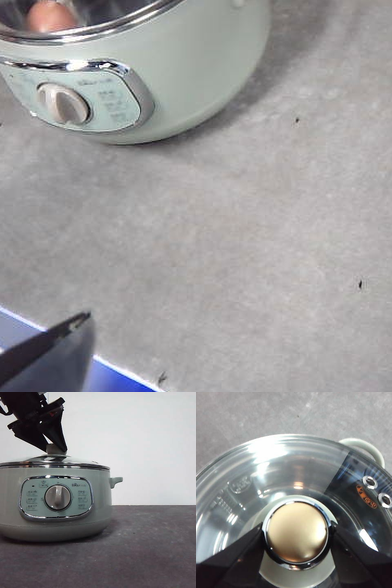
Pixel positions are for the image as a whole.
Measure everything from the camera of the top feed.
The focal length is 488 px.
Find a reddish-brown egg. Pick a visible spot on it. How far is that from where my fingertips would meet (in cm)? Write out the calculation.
Where the fingertips would meet: at (264, 325), depth ≈ 13.4 cm
Reddish-brown egg: at (48, 16), depth ≈ 41.4 cm
Ahead = object depth − fingertip depth = 41.4 − 13.4 = 28.0 cm
Right of the fingertips ≈ -18.2 cm
Down from the fingertips ≈ -20.6 cm
Distance = √(ahead² + right² + down²) = √(28.0² + (-18.2)² + (-20.6)²) = 39.2 cm
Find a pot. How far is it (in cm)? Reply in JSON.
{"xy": [193, 59], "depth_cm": 36.9}
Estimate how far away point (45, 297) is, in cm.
39.6
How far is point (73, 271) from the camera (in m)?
0.403
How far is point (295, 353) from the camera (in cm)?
34.9
